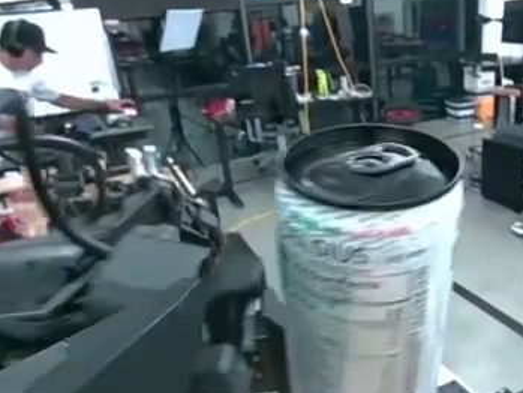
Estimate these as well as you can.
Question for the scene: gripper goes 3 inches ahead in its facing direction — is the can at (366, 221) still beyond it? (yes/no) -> no
